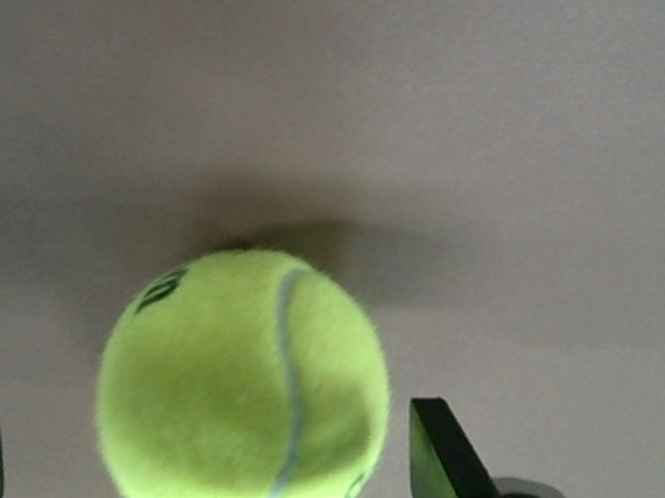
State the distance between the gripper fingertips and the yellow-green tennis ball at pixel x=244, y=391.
3.6 centimeters

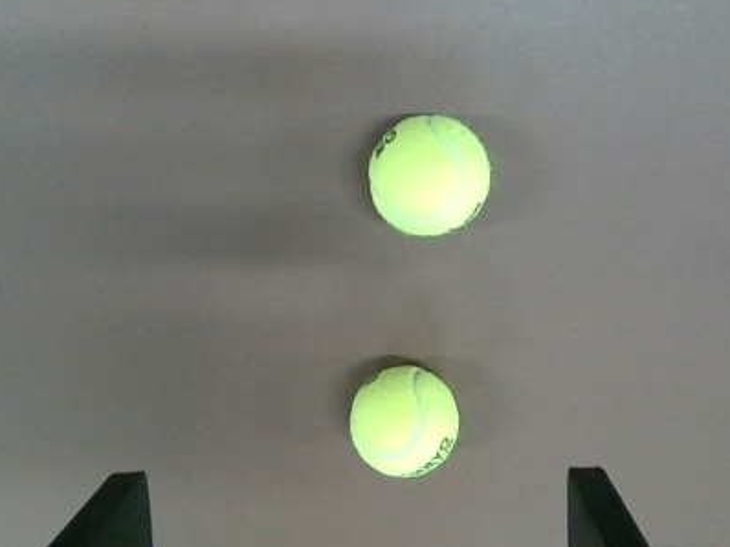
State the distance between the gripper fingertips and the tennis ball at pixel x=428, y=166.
22.6 centimeters

